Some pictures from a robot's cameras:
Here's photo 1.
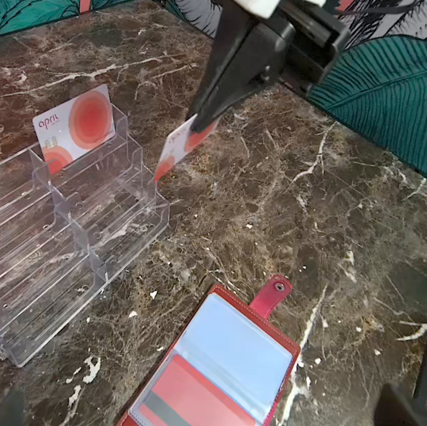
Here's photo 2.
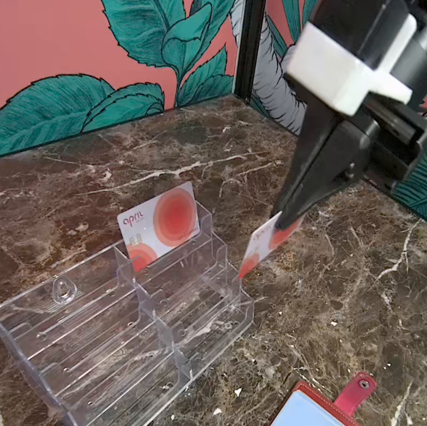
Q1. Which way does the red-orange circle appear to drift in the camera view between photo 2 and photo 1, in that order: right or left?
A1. left

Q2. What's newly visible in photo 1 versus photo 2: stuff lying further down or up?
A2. down

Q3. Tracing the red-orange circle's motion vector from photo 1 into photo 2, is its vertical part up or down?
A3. down

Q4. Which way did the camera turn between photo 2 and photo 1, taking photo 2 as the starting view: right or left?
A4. right

